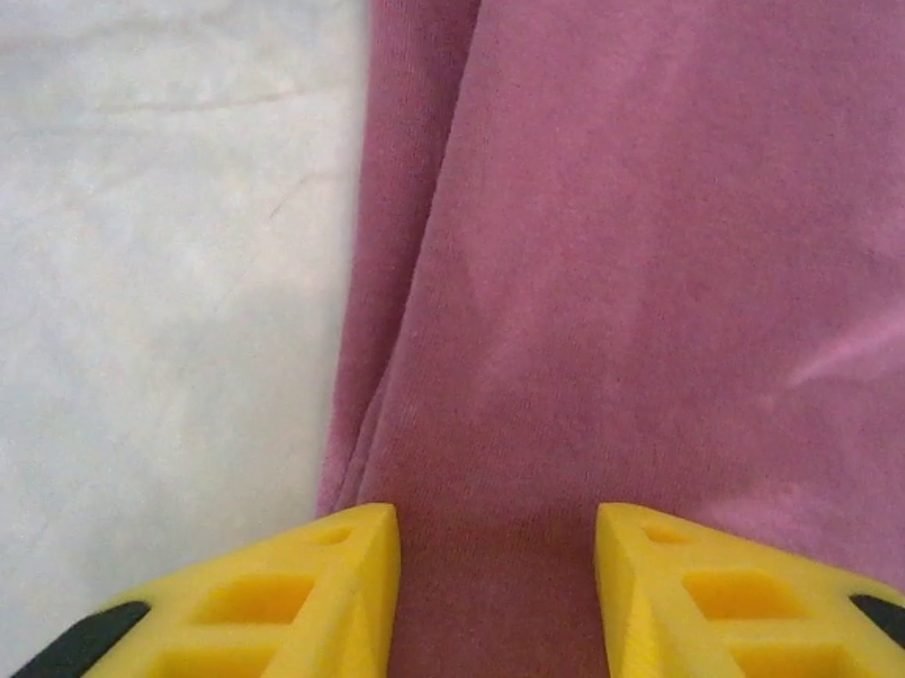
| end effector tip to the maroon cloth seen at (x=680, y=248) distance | 2.3 inches |
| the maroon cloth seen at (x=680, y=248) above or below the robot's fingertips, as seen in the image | above |
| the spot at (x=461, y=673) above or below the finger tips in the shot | below |
